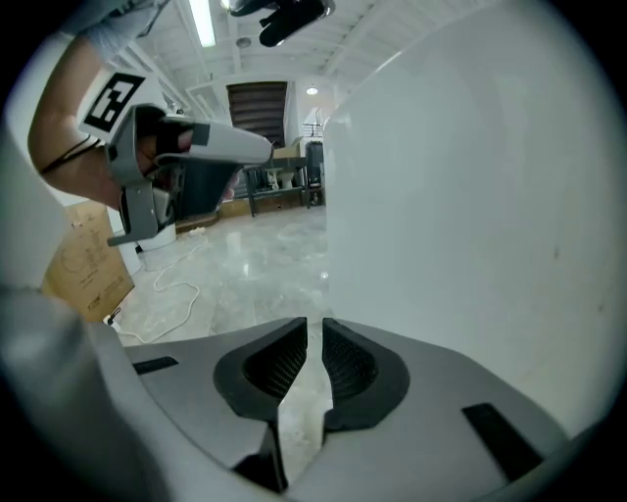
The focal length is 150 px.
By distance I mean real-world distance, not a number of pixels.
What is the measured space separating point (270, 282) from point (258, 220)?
164.4 cm

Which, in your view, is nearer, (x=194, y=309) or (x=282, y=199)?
(x=194, y=309)

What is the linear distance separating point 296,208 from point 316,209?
0.478 metres

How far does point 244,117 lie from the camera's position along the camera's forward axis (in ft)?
9.097

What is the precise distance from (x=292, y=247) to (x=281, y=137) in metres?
4.203

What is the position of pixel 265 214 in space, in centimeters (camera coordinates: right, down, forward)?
(-85.8, -55.5, 246.3)

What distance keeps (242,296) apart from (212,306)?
14.0 cm

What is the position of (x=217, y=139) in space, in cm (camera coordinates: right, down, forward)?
(-8.7, -9.6, 10.2)

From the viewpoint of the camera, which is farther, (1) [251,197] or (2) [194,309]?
(1) [251,197]

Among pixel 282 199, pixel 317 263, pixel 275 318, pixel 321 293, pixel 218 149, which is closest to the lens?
pixel 218 149

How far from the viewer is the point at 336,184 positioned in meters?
0.317

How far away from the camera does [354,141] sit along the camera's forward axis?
0.221 meters

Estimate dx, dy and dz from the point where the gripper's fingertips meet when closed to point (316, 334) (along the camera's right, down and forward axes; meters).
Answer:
(0.014, 0.217, 0.306)

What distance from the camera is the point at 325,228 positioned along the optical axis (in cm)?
140.8

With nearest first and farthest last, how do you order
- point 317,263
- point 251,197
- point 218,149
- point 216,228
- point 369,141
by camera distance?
point 218,149 < point 369,141 < point 317,263 < point 216,228 < point 251,197

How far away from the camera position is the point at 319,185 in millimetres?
3059

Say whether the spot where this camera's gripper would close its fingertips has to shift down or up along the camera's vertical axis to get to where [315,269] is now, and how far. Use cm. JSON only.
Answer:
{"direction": "down", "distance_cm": 6.6}

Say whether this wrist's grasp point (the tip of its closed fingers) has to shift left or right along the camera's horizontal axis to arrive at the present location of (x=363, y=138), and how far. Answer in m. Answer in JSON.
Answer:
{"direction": "right", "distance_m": 0.084}

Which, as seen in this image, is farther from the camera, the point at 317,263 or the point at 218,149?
the point at 317,263

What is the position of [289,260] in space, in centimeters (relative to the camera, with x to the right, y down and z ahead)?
(-15.0, 8.4, 87.6)

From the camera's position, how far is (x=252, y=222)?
2.007m

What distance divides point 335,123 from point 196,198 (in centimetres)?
30.1

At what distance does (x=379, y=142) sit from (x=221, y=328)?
0.649m

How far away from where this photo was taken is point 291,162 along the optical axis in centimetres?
212.2

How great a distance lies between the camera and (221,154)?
111 millimetres

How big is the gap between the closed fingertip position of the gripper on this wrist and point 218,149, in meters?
0.162

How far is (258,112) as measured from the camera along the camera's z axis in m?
2.760
